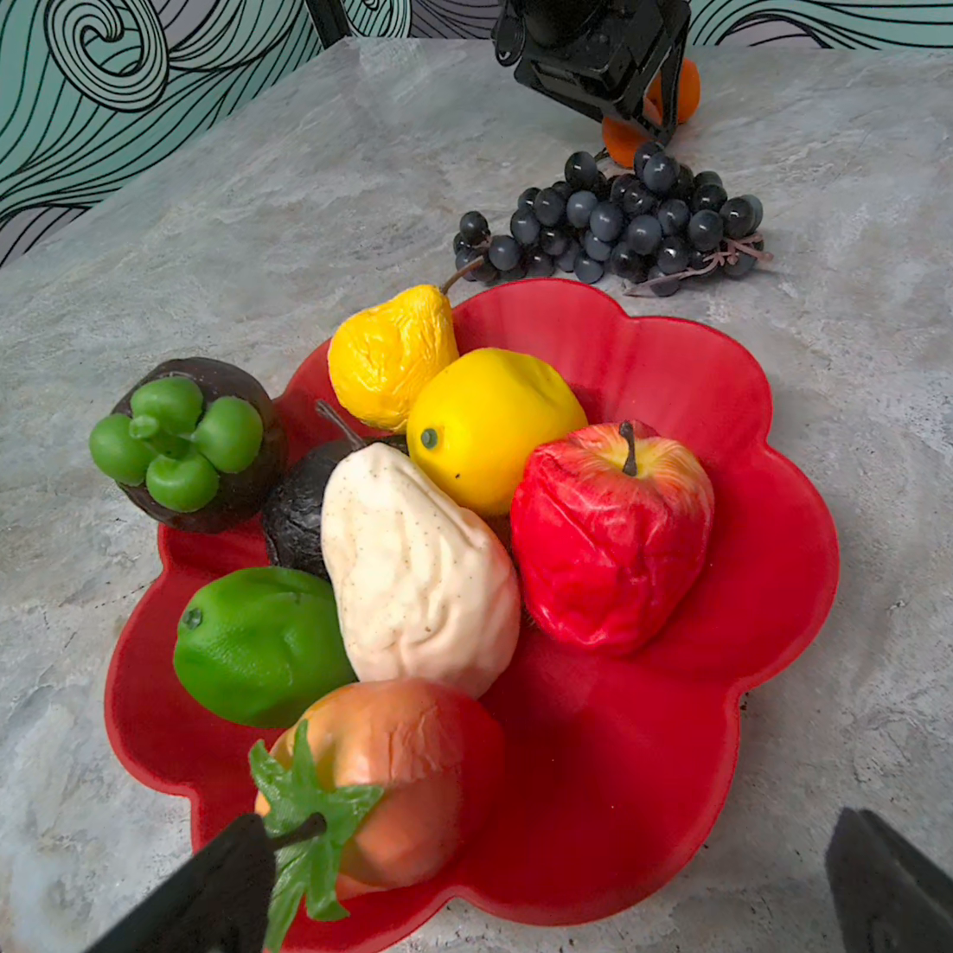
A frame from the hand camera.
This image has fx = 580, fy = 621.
If we moved the fruit bowl at (621, 732) instead of the camera, which way sideways would it need to go to be horizontally centred in the photo?
=> Left.
As pictured, are the gripper fingers to the left or the right of the reddish fruit at (615, 502)?
=> Left.
Looking from the fruit bowl at (621, 732) in the image, is the reddish fruit at (615, 502) up or down?
=> Up.
Would advancing the gripper 21cm along its pointing direction leave the fingertips short of the point level with the reddish fruit at (615, 502)? Answer yes or no.
=> No.
